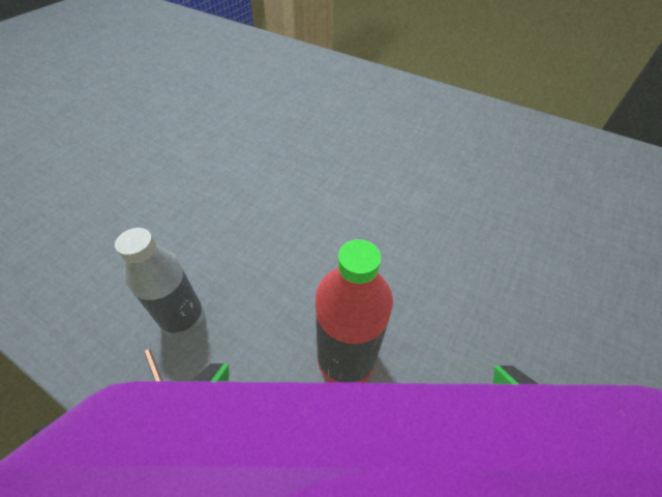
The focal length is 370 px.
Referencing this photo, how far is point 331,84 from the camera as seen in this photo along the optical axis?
77.9 cm

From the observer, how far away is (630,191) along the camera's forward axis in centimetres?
58.8

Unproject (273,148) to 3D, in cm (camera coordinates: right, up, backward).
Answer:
(-10.0, 17.5, -64.0)

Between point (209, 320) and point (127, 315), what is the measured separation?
0.324 ft

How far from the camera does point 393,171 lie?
608 mm

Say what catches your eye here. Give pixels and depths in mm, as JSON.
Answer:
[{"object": "bottle", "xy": [352, 314], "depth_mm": 278}]

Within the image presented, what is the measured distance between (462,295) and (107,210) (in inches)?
20.37

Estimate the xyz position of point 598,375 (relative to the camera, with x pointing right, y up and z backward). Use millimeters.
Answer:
(294, -139, -402)

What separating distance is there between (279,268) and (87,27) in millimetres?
928

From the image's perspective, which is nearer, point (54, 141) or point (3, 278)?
point (3, 278)

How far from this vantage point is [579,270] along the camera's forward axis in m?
0.489

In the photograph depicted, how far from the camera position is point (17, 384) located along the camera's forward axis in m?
1.046

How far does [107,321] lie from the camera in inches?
16.99

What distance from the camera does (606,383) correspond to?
39.7 cm

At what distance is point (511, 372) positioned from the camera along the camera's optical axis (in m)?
0.132

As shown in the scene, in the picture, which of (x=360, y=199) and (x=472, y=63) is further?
(x=472, y=63)

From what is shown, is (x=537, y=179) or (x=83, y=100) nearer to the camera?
(x=537, y=179)

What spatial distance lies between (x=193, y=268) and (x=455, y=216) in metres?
0.379
